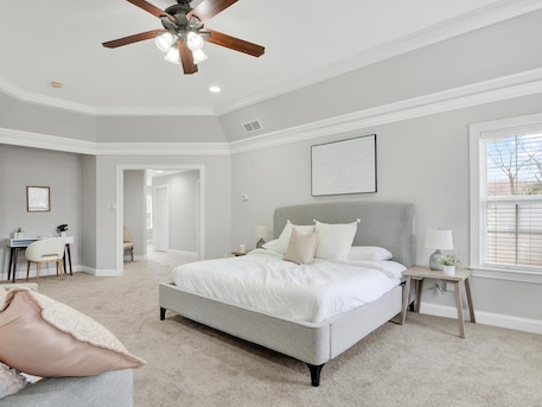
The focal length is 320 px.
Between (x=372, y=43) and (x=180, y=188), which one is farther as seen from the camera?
(x=180, y=188)

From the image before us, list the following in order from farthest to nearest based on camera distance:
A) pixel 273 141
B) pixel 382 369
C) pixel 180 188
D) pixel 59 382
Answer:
pixel 180 188 > pixel 273 141 > pixel 382 369 > pixel 59 382

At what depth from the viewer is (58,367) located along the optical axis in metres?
1.01

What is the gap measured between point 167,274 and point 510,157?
5.52 meters

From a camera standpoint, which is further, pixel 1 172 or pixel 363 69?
pixel 1 172

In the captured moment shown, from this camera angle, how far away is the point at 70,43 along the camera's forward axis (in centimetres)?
324

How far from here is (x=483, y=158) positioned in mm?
3535

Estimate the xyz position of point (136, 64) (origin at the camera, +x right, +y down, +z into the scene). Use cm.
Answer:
(-156, -161, 374)

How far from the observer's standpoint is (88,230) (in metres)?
6.17

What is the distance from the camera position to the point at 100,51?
3.43m

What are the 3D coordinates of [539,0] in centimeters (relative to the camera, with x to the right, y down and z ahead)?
(211, -160, 268)

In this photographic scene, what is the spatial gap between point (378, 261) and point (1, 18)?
4276 mm

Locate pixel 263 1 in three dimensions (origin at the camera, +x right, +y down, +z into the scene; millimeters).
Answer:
(-62, -1649, 2690)

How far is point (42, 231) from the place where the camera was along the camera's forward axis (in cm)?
594

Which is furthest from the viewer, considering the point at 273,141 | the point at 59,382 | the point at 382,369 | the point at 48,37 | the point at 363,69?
the point at 273,141

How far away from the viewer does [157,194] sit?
33.4ft

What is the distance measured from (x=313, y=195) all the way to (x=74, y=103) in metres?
4.01

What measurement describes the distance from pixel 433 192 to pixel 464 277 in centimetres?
105

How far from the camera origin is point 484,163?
11.6 feet

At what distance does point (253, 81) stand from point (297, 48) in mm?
1003

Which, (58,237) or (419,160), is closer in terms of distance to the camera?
(419,160)

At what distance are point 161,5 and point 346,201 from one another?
311 centimetres

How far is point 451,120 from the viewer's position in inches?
145
